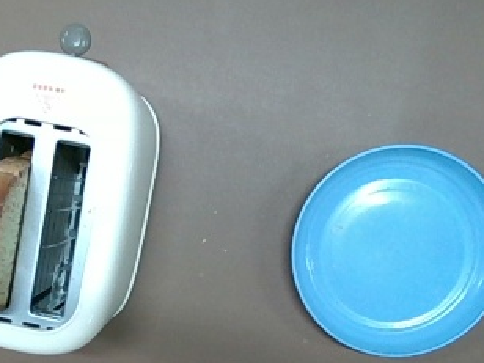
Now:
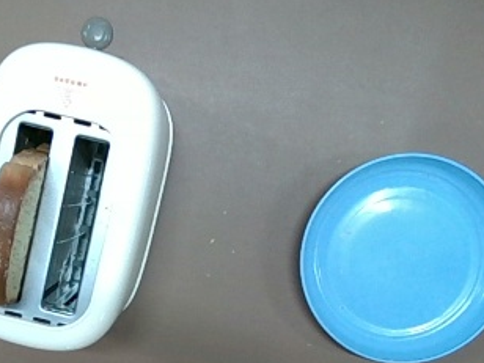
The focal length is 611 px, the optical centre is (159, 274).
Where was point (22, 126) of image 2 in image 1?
[4, 134]
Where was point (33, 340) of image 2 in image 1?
[23, 344]
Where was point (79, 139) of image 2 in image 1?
[61, 144]
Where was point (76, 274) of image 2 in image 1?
[68, 278]
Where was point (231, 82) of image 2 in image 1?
[216, 82]
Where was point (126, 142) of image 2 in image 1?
[106, 145]
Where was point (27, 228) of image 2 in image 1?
[12, 234]
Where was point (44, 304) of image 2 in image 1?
[34, 308]
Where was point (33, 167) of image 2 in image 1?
[14, 174]
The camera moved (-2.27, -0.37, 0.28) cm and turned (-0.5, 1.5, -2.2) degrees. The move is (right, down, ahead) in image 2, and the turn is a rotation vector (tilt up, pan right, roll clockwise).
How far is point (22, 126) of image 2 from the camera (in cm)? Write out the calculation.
Match in image 1: (4, 134)
Lens distortion: small
Corrected for the turn = (4, 134) rotated by (0.5, -1.5, 2.2) degrees = (-8, 121)
Parallax in x = -8 - 22 = -30 px
Pixels from centre = -8 - 159 = -167 px
Depth = (focal length * move right - pixels from centre * move ahead) / parallax = (611 * (-2.27) - (-167) * 0.28) / (-30) = (-1386.97 - (-46.76)) / (-30) = -1340.21 / (-30) = 44.7 cm
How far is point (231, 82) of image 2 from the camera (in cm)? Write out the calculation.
Match in image 1: (216, 82)
Lens distortion: small
Corrected for the turn = (216, 82) rotated by (0.5, -1.5, 2.2) degrees = (207, 79)
Parallax in x = 207 - 231 = -24 px
Pixels from centre = 207 - 159 = 48 px
Depth = (focal length * move right - pixels from centre * move ahead) / parallax = (611 * (-2.27) - 48 * 0.28) / (-24) = (-1386.97 - 13.44) / (-24) = -1400.41 / (-24) = 58.4 cm
